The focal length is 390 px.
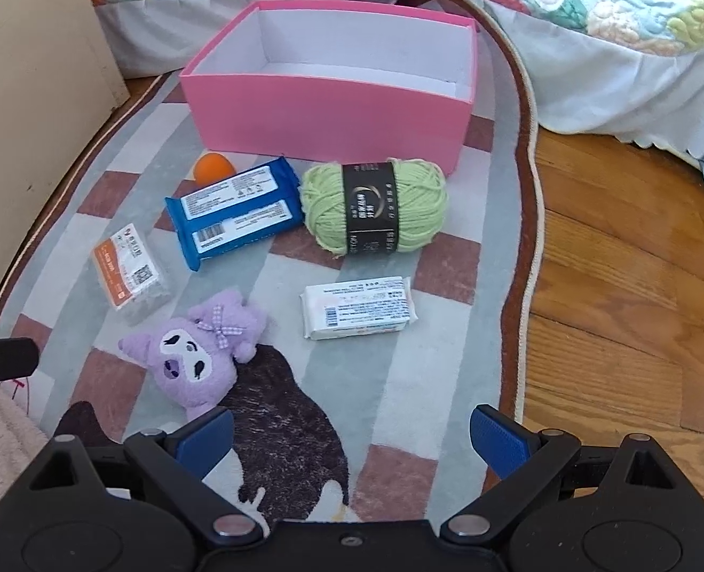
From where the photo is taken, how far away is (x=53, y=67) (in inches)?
13.24

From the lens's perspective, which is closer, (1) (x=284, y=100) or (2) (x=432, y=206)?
(2) (x=432, y=206)

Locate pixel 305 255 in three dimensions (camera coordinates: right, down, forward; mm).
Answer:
(-43, -28, 360)

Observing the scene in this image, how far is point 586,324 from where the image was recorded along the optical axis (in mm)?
339

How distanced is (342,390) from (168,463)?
0.812ft

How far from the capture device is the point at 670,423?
0.953 ft

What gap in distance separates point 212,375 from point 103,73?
18.78 inches

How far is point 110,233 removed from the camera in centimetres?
37.5

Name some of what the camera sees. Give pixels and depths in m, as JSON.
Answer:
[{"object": "blue pack", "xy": [236, 213], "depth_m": 0.355}, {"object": "empty pink box", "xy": [322, 111], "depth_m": 0.348}, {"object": "orange ball", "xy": [215, 167], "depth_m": 0.372}]

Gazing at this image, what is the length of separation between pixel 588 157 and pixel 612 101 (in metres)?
0.089

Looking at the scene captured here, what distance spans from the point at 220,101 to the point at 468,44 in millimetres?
300

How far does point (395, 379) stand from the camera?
31.5cm

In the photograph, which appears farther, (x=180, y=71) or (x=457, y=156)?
(x=180, y=71)

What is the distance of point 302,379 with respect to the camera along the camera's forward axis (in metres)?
0.314

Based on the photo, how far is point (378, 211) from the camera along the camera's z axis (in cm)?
30.7

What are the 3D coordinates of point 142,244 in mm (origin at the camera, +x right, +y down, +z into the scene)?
(-195, -42, 334)

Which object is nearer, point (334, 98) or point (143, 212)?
point (334, 98)

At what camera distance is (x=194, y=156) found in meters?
0.424
